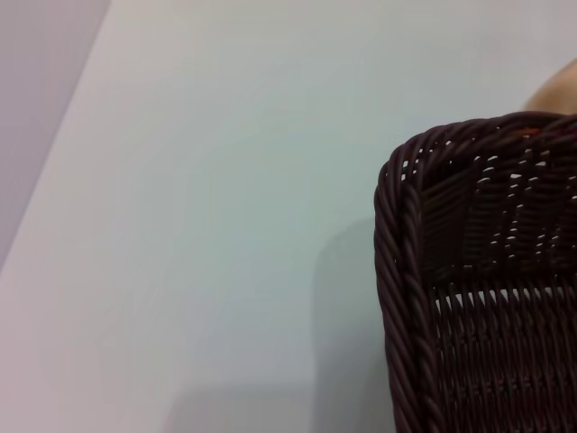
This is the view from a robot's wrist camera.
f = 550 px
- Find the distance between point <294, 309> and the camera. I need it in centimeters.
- 33.3 cm
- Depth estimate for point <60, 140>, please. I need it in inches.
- 16.0 in
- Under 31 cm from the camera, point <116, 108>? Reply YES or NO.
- NO
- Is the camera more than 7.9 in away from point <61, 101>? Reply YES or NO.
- YES
